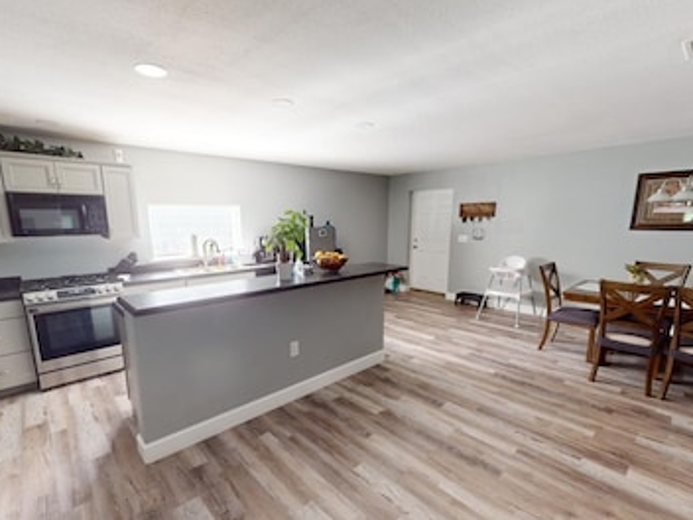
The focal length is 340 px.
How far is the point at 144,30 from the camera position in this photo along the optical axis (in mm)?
1544

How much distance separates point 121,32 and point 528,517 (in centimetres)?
297

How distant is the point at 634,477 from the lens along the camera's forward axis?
6.49 ft

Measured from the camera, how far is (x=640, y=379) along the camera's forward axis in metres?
3.21

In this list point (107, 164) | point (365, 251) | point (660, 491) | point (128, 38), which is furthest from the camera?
point (365, 251)

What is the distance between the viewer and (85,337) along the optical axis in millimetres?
2759

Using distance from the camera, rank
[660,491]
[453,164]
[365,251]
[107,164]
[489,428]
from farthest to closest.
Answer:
[365,251] > [453,164] > [107,164] > [489,428] > [660,491]

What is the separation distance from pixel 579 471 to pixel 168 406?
2446mm

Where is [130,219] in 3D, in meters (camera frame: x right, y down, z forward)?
(-2.29, -0.38, 3.39)

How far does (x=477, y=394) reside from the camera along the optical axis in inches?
111

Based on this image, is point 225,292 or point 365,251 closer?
point 225,292

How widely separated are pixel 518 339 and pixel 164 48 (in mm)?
4233

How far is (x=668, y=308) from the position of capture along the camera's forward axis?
9.79 ft

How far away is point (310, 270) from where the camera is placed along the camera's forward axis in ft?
9.62

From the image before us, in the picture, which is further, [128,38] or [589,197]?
[589,197]

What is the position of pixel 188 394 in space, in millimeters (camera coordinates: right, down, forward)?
(-1048, 883, 2044)

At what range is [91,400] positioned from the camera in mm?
2479

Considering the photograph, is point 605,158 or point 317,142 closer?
point 317,142

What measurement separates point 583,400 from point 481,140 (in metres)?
2.68

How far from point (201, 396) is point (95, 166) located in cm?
255

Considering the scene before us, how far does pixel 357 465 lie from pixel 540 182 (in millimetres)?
4627

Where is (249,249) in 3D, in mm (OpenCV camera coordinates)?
(-1487, -103, 4839)

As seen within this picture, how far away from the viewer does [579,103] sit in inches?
111
